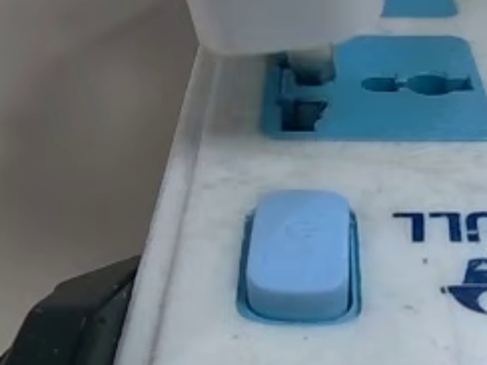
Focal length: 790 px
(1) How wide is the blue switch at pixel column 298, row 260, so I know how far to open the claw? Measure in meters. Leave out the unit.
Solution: 0.011
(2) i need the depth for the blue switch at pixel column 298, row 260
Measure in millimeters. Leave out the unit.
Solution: 83
